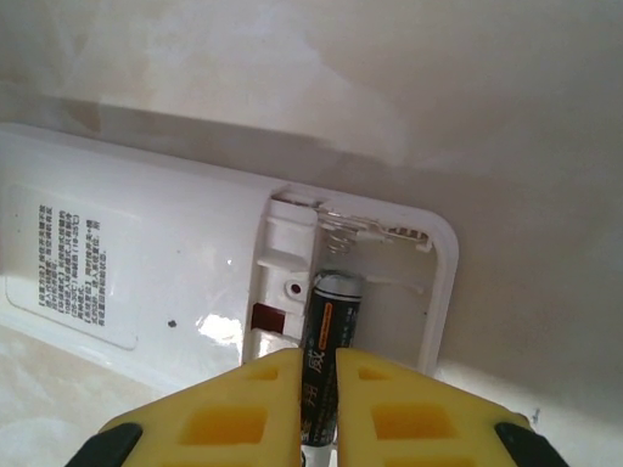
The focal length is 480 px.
The correct sideways move for the gripper to line up with the remote near x=146, y=236 is to the left.
Left/right direction to push the small metal spring near x=338, y=230 to the remote near x=146, y=236: left.
